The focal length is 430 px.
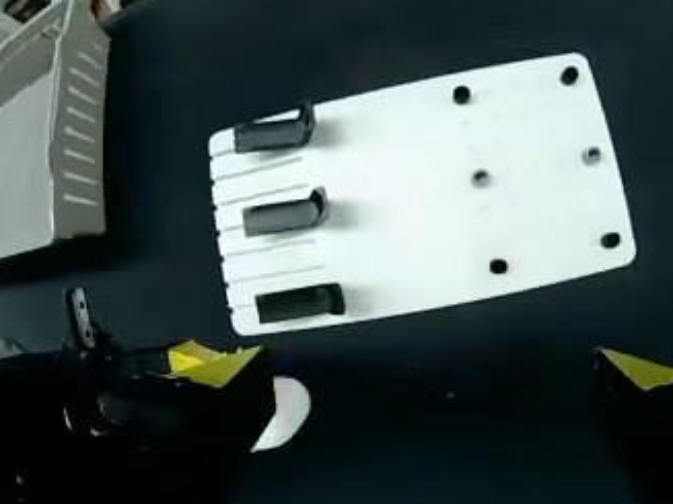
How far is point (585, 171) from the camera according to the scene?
256 millimetres

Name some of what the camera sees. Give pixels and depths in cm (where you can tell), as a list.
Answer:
- grey slatted box [15,142]
- flat white board [406,237]: 29.2 cm

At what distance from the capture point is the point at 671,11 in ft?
0.766

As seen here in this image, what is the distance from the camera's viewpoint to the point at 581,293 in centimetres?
26.5

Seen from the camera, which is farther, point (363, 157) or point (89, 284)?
point (89, 284)

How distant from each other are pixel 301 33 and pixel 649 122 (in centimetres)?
28.4

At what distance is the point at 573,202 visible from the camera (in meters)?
0.259

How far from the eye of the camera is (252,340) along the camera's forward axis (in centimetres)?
33.3

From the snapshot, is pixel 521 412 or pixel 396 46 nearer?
pixel 521 412

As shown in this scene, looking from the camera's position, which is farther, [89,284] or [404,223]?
[89,284]

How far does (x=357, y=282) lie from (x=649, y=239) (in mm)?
212

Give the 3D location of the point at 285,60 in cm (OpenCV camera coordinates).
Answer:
(-4.7, -15.2, 32.7)

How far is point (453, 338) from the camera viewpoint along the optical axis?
29.1cm

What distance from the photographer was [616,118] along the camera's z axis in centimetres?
25.4

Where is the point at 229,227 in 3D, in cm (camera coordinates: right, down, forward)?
(-8.4, -1.7, 33.1)

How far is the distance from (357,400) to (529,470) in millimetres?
142

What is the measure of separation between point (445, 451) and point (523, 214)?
0.603 feet

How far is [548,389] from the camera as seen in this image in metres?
0.272
